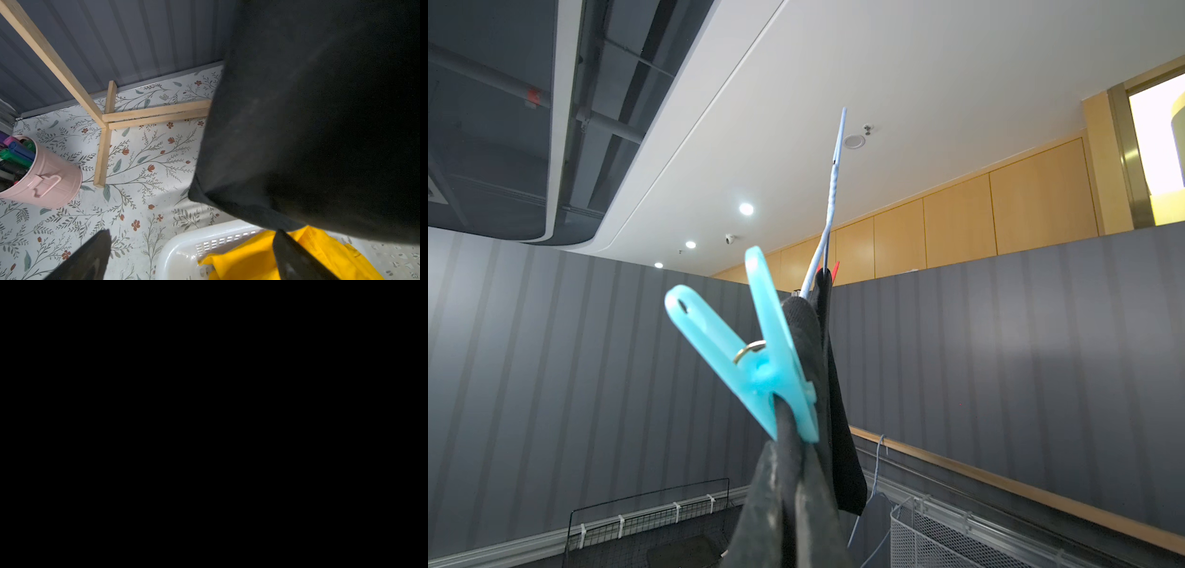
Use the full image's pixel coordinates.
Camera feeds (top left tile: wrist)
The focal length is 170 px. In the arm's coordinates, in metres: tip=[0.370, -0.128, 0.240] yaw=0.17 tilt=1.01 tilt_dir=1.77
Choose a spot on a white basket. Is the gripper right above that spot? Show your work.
White basket: at (183, 247)
Where the gripper would land: (195, 244)
Offset right in the picture ≈ -0.014 m
Offset up in the picture ≈ -0.003 m
Picture right, in the arm's axes = (cos(yaw), sin(yaw)) = (cos(0.17), sin(0.17)) = (0.986, 0.169)
Picture up, in the arm's axes = (-sin(yaw), cos(yaw)) = (-0.169, 0.986)
Move = offset right × picture right + offset up × picture up = -0.014 × (0.986, 0.169) + (-0.003) × (-0.169, 0.986) = (-0.013, -0.005) m
New position = tip + move = (0.370, -0.128) + (-0.013, -0.005) = (0.357, -0.133) m
Length of the move = √((-0.013)² + (-0.005)²) = 0.014 m
Lined up (within 0.02 m)? 0.014 < 0.02, so yes
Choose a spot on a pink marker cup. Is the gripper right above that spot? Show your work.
Pink marker cup: at (49, 181)
Where the gripper would land: (195, 244)
Offset right in the picture ≈ -0.238 m
Offset up in the picture ≈ 0.085 m
Picture right, in the arm's axes = (cos(yaw), sin(yaw)) = (cos(0.17), sin(0.17)) = (0.986, 0.169)
Picture up, in the arm's axes = (-sin(yaw), cos(yaw)) = (-0.169, 0.986)
Move = offset right × picture right + offset up × picture up = -0.238 × (0.986, 0.169) + 0.085 × (-0.169, 0.986) = (-0.249, 0.044) m
New position = tip + move = (0.370, -0.128) + (-0.249, 0.044) = (0.121, -0.084) m
Length of the move = √((-0.249)² + 0.044²) = 0.253 m
Lined up (within 0.02 m)? 0.253 ≥ 0.02, so no
